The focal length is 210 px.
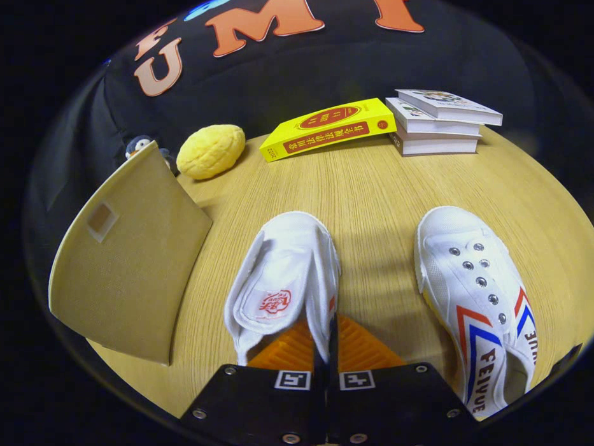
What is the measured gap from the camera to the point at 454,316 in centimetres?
9.2

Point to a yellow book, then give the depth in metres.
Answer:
[329, 127], 0.329 metres

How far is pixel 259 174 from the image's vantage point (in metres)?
0.388

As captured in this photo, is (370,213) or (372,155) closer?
(370,213)

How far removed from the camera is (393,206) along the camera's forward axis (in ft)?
0.750

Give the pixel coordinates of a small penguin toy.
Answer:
(138, 146)

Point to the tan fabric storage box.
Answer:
(128, 262)

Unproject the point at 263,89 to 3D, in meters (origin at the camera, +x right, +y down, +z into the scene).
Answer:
(-0.122, -0.481, 0.525)

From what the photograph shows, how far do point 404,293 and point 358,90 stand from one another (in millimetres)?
624

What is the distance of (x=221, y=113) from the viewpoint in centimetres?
61.1

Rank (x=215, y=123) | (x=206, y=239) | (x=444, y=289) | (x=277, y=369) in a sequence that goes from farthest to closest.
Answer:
1. (x=215, y=123)
2. (x=206, y=239)
3. (x=444, y=289)
4. (x=277, y=369)

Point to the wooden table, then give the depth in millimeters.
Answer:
(377, 185), 264 millimeters

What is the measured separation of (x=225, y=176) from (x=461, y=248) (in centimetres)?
44.4

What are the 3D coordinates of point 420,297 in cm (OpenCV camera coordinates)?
(10.2, 7.2, 14.2)

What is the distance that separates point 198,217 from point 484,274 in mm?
325

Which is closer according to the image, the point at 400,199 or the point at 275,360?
the point at 275,360

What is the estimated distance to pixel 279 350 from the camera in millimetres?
92

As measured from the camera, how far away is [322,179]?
0.313 meters

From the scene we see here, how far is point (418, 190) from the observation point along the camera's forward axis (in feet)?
0.769

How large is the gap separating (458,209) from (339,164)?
0.222 metres

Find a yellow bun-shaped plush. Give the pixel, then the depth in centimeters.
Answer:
[210, 151], 38.9 centimeters

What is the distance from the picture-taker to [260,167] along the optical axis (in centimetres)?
41.0
